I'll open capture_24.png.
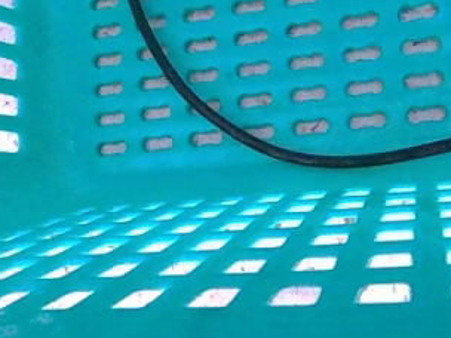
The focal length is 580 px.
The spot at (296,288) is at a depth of 0.077 m.
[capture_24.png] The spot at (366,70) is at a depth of 0.153 m.
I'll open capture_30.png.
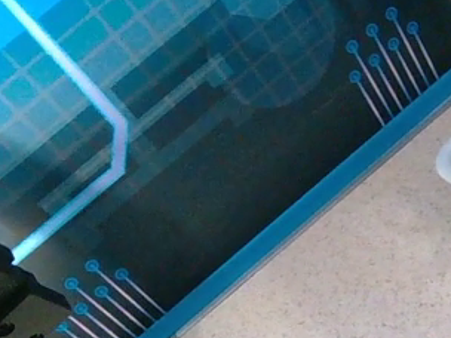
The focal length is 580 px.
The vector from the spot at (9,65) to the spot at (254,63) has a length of 0.295 m.
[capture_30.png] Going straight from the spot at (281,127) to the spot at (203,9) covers 0.192 m.
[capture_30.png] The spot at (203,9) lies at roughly 0.723 m from the camera.
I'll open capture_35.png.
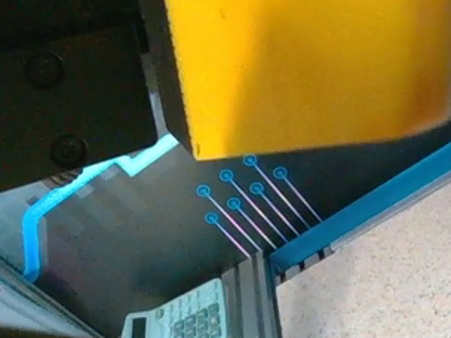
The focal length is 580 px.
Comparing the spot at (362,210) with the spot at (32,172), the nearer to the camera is the spot at (32,172).
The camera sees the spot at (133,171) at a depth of 0.724 m.
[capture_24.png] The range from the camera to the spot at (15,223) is 0.158 m.
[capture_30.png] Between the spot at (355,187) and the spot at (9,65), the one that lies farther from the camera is the spot at (355,187).
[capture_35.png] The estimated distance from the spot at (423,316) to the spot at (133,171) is 0.381 m.
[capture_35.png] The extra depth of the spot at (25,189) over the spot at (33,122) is 0.649 m.
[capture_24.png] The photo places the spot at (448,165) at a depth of 0.142 m.
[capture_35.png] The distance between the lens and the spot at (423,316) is 0.537 m.
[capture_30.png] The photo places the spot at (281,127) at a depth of 0.807 m.
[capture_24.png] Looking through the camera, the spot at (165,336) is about 0.062 m away.
